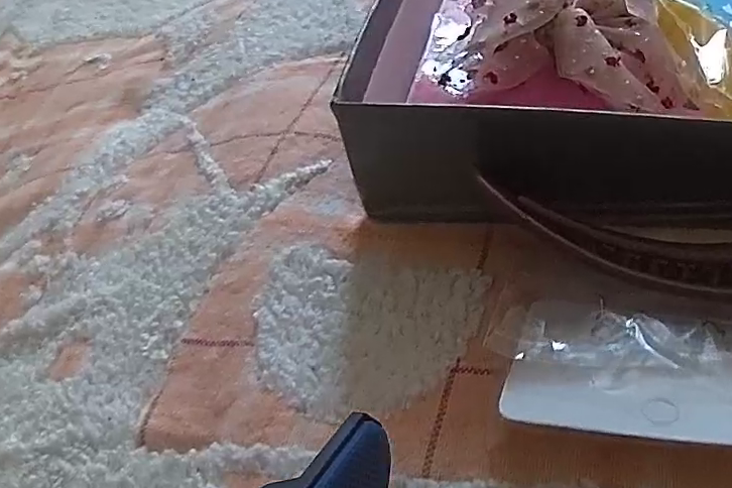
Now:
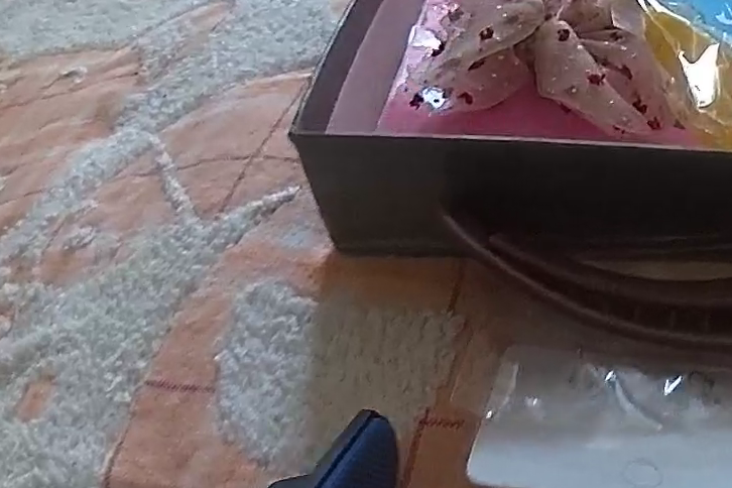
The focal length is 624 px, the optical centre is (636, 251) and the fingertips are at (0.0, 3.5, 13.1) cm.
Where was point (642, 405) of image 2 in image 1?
[660, 348]
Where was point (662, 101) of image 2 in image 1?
[675, 81]
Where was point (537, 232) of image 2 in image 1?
[560, 198]
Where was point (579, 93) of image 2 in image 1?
[597, 73]
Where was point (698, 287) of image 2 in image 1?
[709, 247]
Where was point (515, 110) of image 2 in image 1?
[536, 90]
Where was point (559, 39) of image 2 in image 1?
[577, 25]
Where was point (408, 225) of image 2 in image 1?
[439, 192]
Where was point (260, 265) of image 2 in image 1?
[296, 231]
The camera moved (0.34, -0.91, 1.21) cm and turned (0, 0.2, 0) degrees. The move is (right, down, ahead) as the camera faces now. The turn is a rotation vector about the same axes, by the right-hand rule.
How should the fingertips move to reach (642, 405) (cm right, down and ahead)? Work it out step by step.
Same point in image 1: (660, 348)
Lens distortion: small
With the camera's turn undone = (660, 348) rotated by (0, -0.2, 0) degrees = (658, 348)
Parallax in y = 348 − 405 = -57 px
Pixels from centre = 348 − 251 = 97 px
Depth = (focal length × move down − pixels from centre × move ahead) / parallax = (624 × (-0.91) − 97 × 1.21) / (-57) = (-567.84 − 117.37) / (-57) = -685.21 / (-57) = 12.0 cm
Right of the camera = (x − centre x) × depth / focal length = (642 − 636) × 12.0 / 624 = 0.1 cm
Down from the camera = (y − centre y) × depth / focal length = (405 − 251) × 12.0 / 624 = 3.0 cm
Offset = (right, down, depth) − fingertips = (0.1, 3.0, 12.0) − (0.0, 3.5, 13.1) = (0.1, -0.5, -1.1) cm
Would closing now pinch that exact spot? yes
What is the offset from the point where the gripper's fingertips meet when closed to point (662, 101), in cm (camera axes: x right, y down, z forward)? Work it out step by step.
Same point in image 1: (675, 81)
Lens distortion: small
With the camera's turn undone = (675, 81) rotated by (0, -0.2, 0) degrees = (673, 81)
Parallax in y = 81 − 101 = -20 px
Pixels from centre = 81 − 251 = -170 px
Depth = (focal length × move down − pixels from centre × move ahead) / parallax = (624 × (-0.91) − (-170) × 1.21) / (-20) = (-567.84 − (-205.7)) / (-20) = -362.14 / (-20) = 18.1 cm
Right of the camera ≈ 0.8 cm
Down from the camera ≈ -4.5 cm
Offset = (right, down, depth) − fingertips = (0.8, -4.5, 18.1) − (0.0, 3.5, 13.1) = (0.8, -8.0, 5.0) cm
Would closing now pinch that exact spot? no
